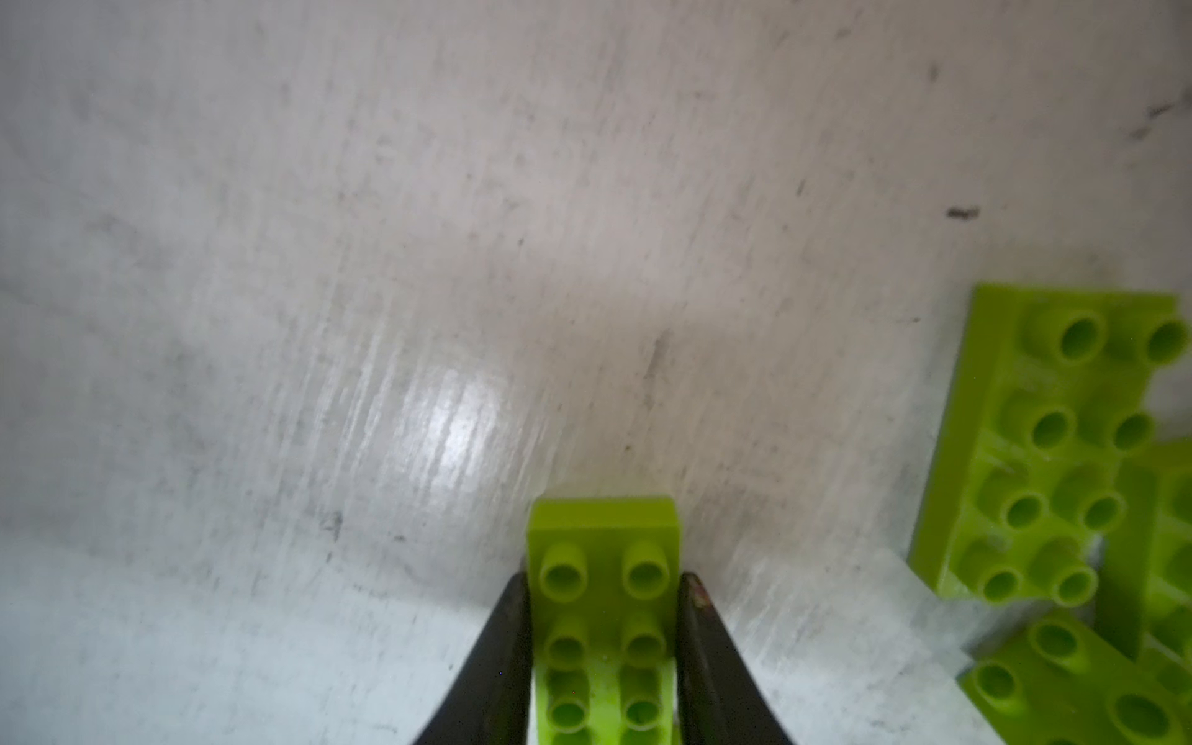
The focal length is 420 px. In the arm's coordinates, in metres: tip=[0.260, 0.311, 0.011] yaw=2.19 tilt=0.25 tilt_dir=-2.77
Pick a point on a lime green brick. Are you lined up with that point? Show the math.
Lime green brick: at (604, 536)
Spot straight below the gripper: (609, 602)
Offset right in the picture ~ -0.002 m
Offset up in the picture ~ 0.018 m
Picture right, in the arm's axes = (cos(yaw), sin(yaw)) = (cos(2.19), sin(2.19)) = (-0.580, 0.814)
Picture up, in the arm's axes = (-sin(yaw), cos(yaw)) = (-0.814, -0.580)
Move = offset right * picture right + offset up * picture up = -0.002 * (-0.580, 0.814) + 0.018 * (-0.814, -0.580) = (-0.013, -0.012) m
New position = tip + move = (0.260, 0.311) + (-0.013, -0.012) = (0.247, 0.299) m
Length of the move = sqrt((-0.013)**2 + (-0.012)**2) = 0.018 m
Lined up (within 0.02 m)? 0.018 < 0.02, so yes
